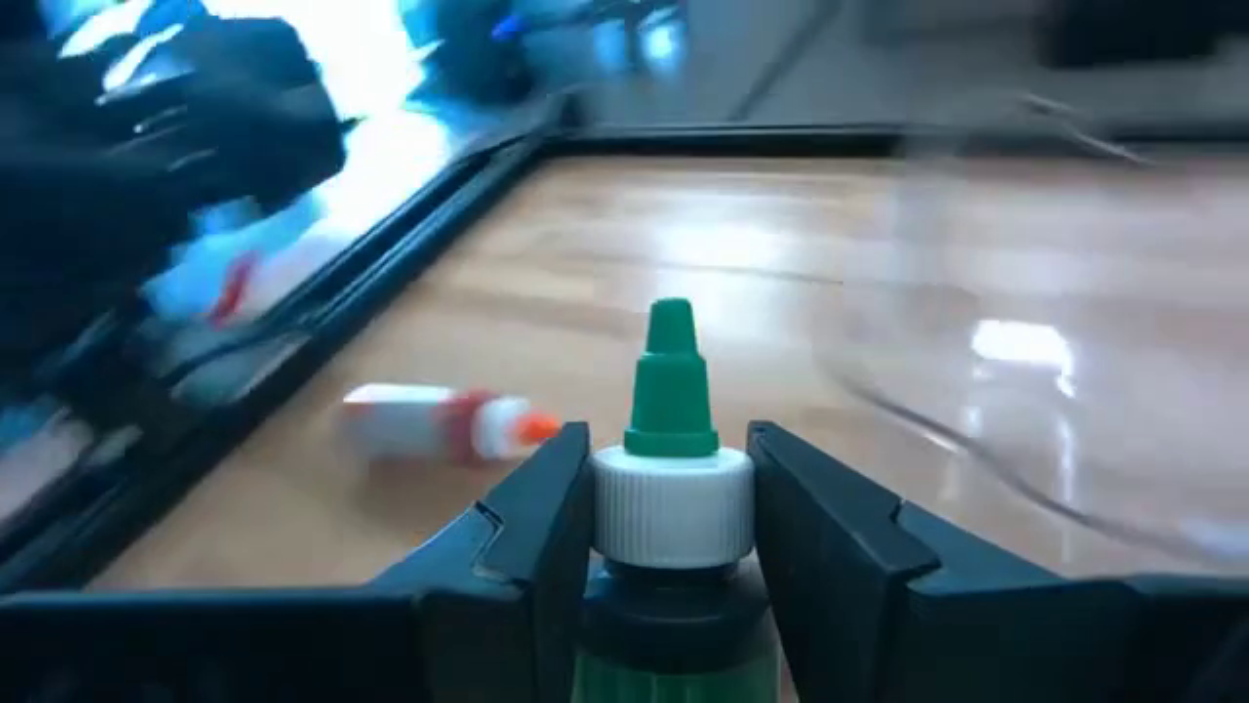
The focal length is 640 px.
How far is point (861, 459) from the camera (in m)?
0.26
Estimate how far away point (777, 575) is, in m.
0.09
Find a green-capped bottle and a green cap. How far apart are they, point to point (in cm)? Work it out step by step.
Green-capped bottle: at (678, 641), depth: about 8.5 cm
Green cap: at (670, 430), depth: about 9.7 cm
Difference in the image plane: about 2.7 cm
Depth difference = 9.7 - 8.5 = 1.2 cm
Distance = sqrt(difference in the image plane^2 + depth difference^2) = sqrt(2.7^2 + 1.2^2) = 3.0 cm
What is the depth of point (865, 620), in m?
0.07
